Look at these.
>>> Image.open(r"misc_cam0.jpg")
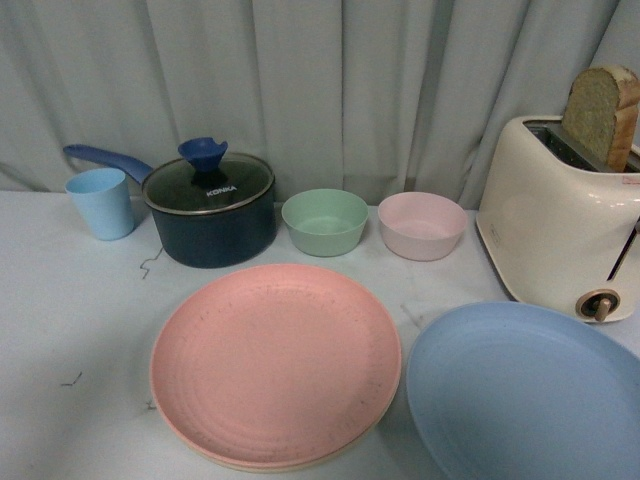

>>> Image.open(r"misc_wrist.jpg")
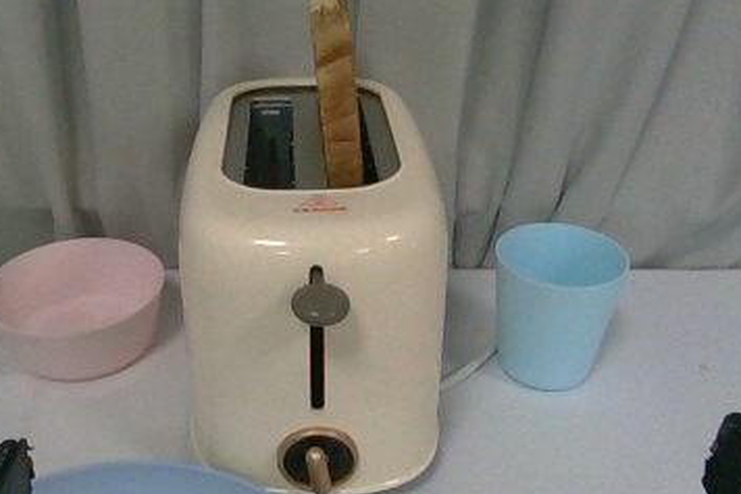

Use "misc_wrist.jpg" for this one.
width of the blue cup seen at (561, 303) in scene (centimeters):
7
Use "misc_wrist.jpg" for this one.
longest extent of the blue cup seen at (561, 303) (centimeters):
10
